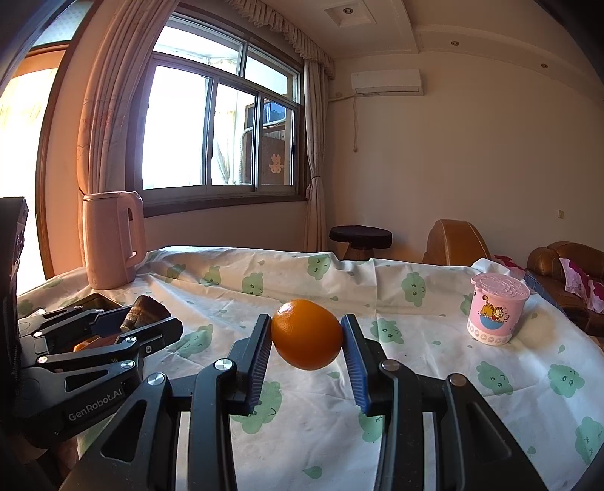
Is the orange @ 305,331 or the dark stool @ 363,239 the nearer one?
the orange

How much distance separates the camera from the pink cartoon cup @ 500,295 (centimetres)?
~22.4 cm

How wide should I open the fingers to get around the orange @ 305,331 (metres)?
~0.037 m

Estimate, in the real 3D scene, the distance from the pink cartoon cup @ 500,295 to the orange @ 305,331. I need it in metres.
~0.287 m

